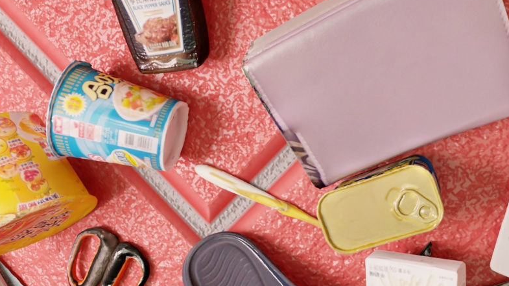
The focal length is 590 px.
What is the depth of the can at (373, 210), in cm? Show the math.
Opposite edges: (320, 226), (439, 186)
Actual size ≈ 11.1 cm
Apparent size = √((439 - 320)² + (226 - 186)²) = 126 px
Distance = focal length × actual size / apparent size = 590 × 11.1 / 126 = 52.0 cm
